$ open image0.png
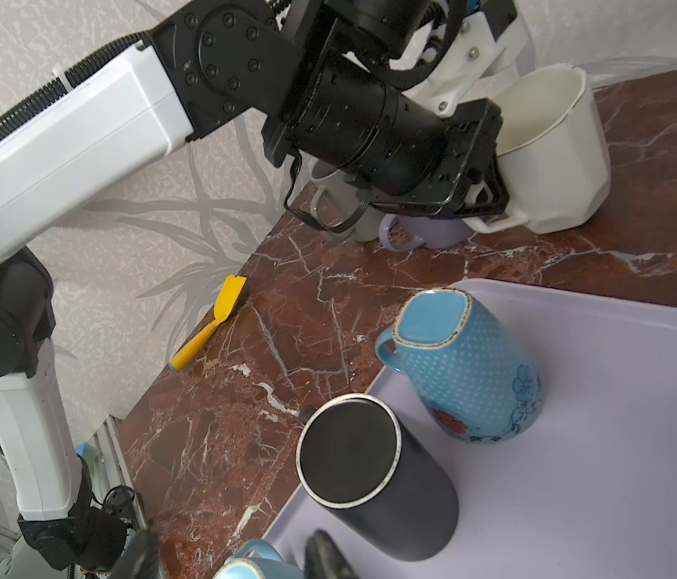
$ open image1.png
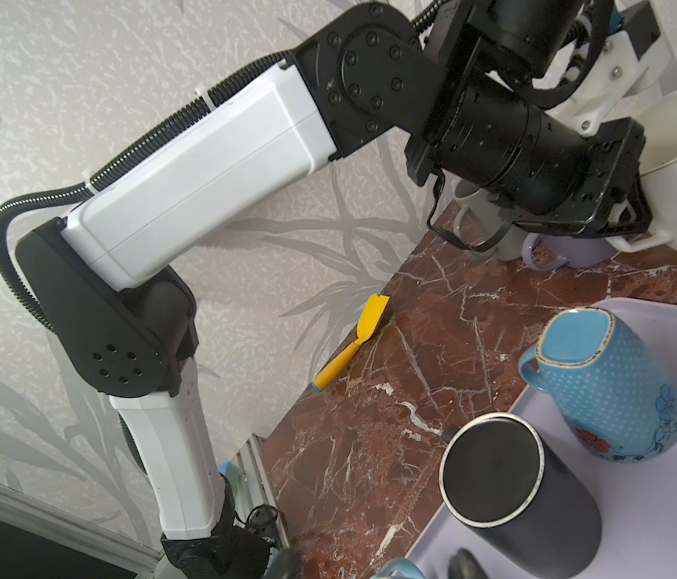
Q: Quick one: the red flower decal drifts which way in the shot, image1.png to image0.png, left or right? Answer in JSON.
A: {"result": "left"}
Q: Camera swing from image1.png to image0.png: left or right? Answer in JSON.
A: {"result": "right"}
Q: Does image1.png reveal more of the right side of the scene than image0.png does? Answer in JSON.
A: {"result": "no"}
